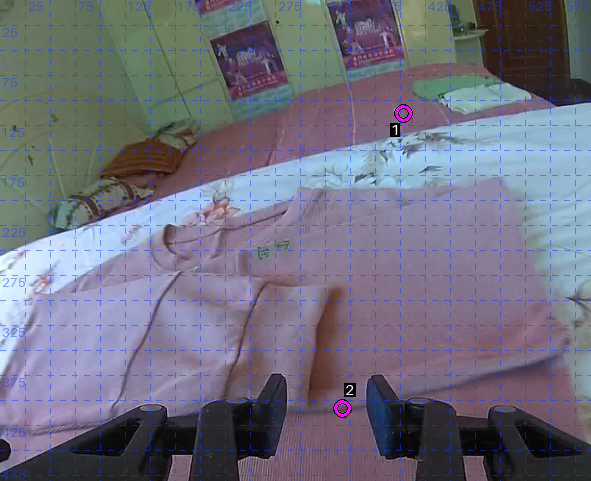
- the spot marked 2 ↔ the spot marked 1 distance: 1.197 m
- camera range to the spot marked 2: 0.193 m
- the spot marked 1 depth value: 1.222 m
